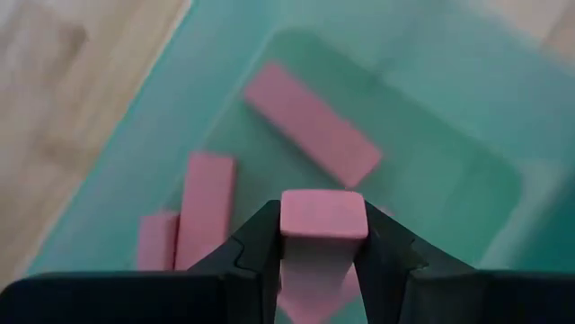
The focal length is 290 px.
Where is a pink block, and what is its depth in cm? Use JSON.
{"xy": [296, 111], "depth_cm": 15.2}
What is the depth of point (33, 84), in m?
0.165
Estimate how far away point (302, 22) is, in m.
0.165
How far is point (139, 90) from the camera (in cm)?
16.6
